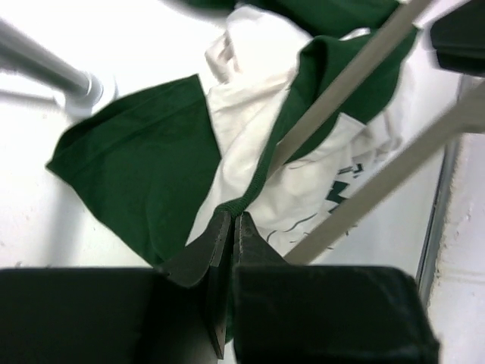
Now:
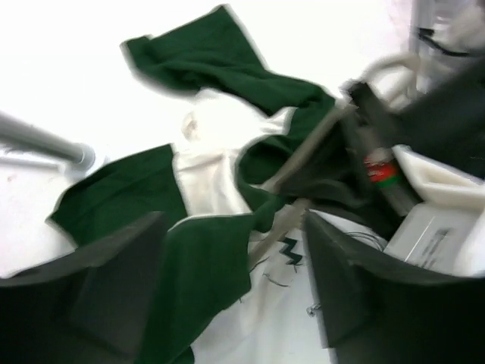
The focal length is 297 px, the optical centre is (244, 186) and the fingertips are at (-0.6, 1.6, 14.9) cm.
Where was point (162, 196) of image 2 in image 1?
[185, 141]
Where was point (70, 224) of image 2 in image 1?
[72, 175]
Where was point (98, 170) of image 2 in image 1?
[105, 106]
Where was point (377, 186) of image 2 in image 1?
out of view
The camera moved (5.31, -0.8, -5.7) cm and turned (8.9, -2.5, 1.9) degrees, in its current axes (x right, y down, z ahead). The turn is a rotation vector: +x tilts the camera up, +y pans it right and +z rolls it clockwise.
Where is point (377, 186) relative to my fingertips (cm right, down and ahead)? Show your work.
Same point in image 1: out of view, so can't triangulate
Depth by eye ≈ 14.5 cm
Right of the camera = (x − centre x) × depth / focal length = (377 − 244) × 14.5 / 297 = 6.5 cm
Down from the camera = (y − centre y) × depth / focal length = (186 − 186) × 14.5 / 297 = 0.0 cm
From the fingertips = (right, down, depth) − fingertips = (6.5, 0.0, 14.5) − (-0.6, 1.6, 14.9) = (7.1, -1.6, -0.4) cm
Would the fingertips close on that exact spot? no
